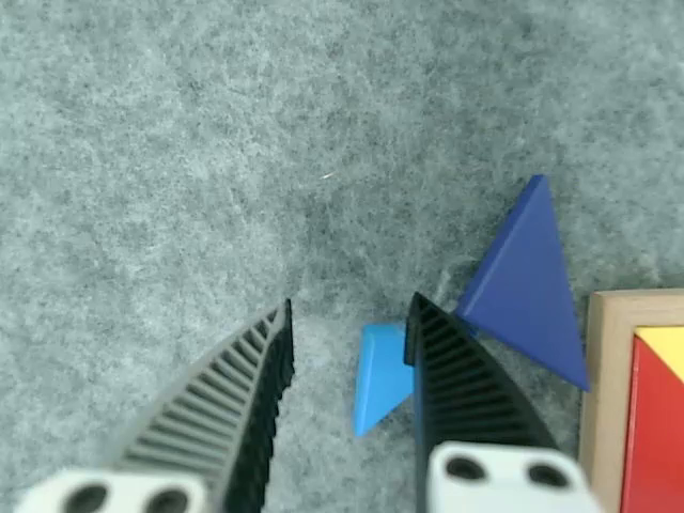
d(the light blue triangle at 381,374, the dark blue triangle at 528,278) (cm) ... 5
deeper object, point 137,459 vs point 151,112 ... point 151,112
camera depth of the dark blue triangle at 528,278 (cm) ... 14
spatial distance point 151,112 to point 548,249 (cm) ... 12
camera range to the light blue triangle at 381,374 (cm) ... 15
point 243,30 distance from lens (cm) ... 14
